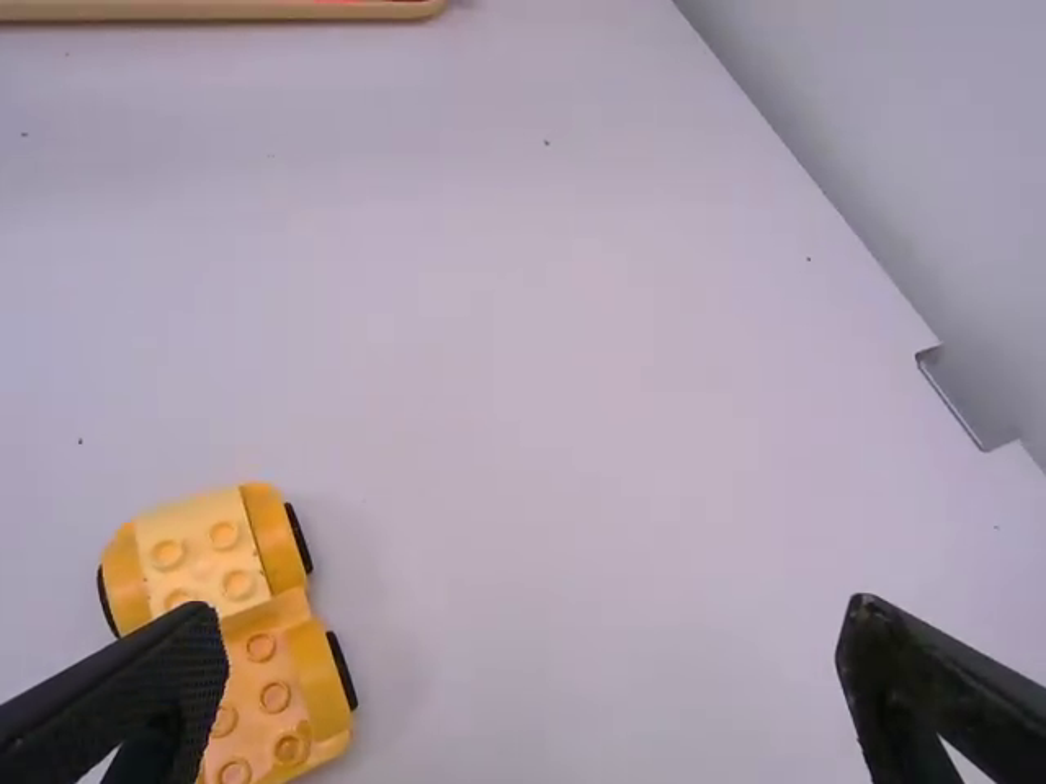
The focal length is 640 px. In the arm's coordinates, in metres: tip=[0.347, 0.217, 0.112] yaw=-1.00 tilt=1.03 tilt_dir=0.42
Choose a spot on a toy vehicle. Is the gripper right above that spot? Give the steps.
Toy vehicle: pixel (231, 551)
Going straight down, the gripper lands at: (426, 724)
Gap right in the picture ~ -0.067 m
Gap up in the picture ~ 0.043 m
Picture right, in the arm's axes = (cos(yaw), sin(yaw)) = (cos(-1.00), sin(-1.00)) = (0.540, -0.841)
Picture up, in the arm's axes = (-sin(yaw), cos(yaw)) = (0.841, 0.540)
Move = gap right * picture right + gap up * picture up = -0.067 * (0.540, -0.841) + 0.043 * (0.841, 0.540) = (0.000, 0.080) m
Goal = tip + move = (0.347, 0.217) + (0.000, 0.080) = (0.347, 0.297) m
Length of the move = sqrt(0.000**2 + 0.080**2) = 0.080 m
Lined up (within 0.02 m)? 0.080 >= 0.02, so no
